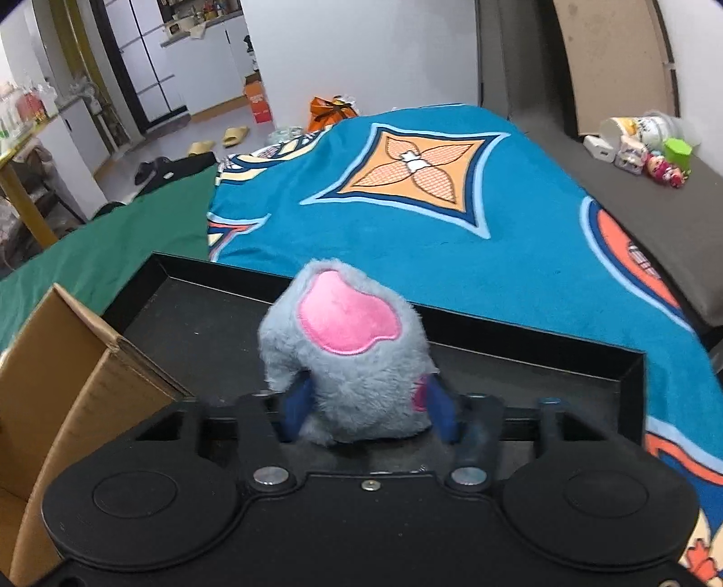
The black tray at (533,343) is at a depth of seventeen centimetres.
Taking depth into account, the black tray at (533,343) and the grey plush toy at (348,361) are eleven centimetres apart.
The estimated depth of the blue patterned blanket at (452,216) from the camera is twenty-eight centimetres.
